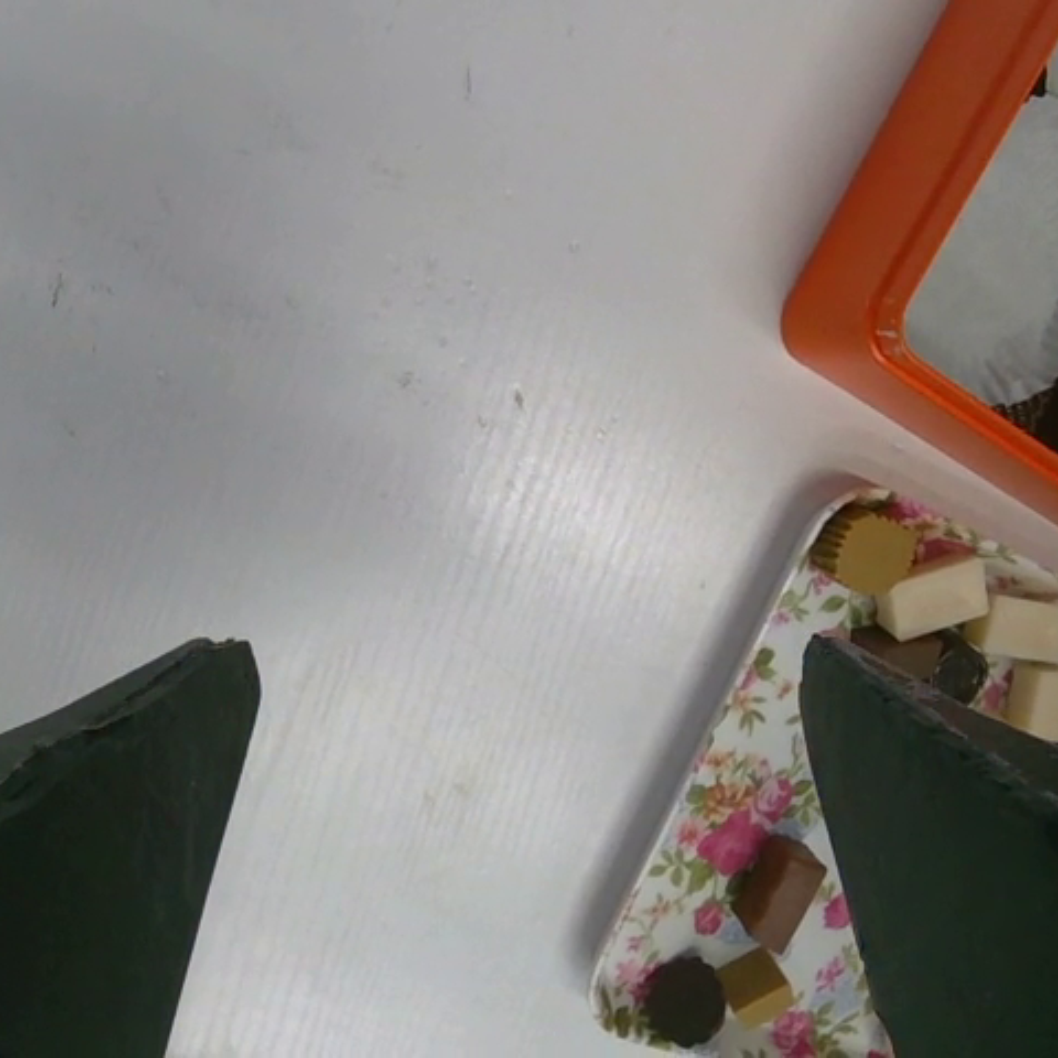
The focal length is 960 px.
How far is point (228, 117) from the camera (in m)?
0.26
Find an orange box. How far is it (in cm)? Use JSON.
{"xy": [1001, 49], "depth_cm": 26.2}
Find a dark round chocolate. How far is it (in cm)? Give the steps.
Location: (684, 1003)
Edge pixels: (644, 1000), (724, 1000)
Span in the image = 724 − 644 = 80 px
Physical span ≈ 2.8 cm
Distance from the camera = focal length × physical span ÷ span in the image = 960 × 2.8 ÷ 80 = 33.6 cm
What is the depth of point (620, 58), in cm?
28.1
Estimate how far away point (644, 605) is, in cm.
32.0
